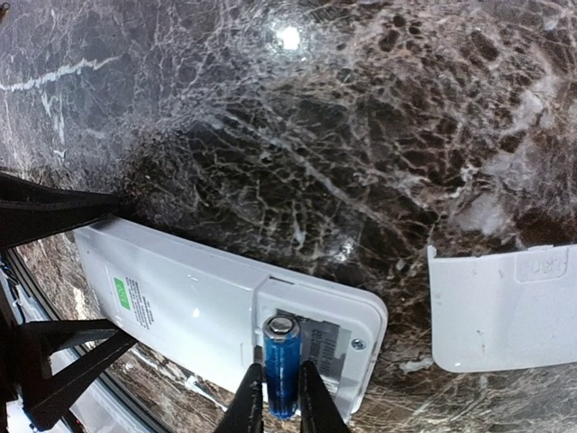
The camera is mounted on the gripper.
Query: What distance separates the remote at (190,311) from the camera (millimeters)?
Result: 97 mm.
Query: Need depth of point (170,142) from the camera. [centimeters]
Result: 10.1 cm.
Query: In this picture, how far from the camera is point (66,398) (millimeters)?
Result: 105 mm.
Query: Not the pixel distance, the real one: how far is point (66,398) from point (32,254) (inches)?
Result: 7.8 in.
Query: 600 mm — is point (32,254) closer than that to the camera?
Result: Yes.
